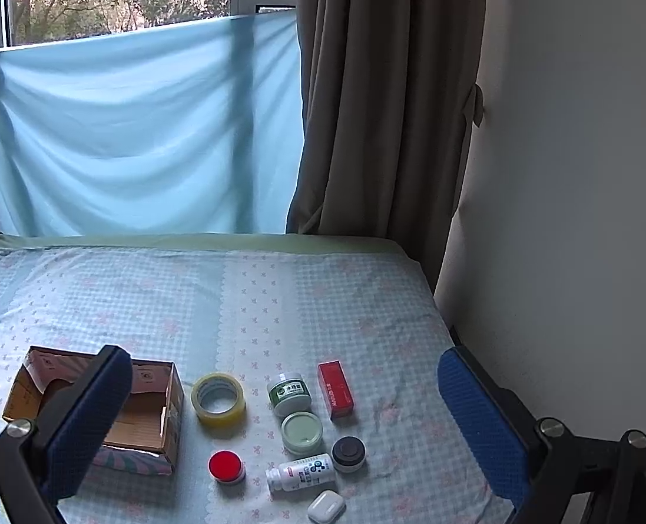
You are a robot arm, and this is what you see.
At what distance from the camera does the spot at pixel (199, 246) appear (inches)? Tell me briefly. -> Estimated at 38.4 in.
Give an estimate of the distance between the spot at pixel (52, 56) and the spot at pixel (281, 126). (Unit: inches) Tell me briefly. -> Around 32.7 in, point to point.
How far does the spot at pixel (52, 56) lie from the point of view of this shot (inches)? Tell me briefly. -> The camera is 30.9 in from the spot at pixel (52, 56).
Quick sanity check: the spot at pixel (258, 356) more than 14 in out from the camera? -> Yes
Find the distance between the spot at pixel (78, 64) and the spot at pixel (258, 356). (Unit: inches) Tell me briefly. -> About 41.2 in.
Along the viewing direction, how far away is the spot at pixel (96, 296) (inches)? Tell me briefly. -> It's about 30.8 in away.
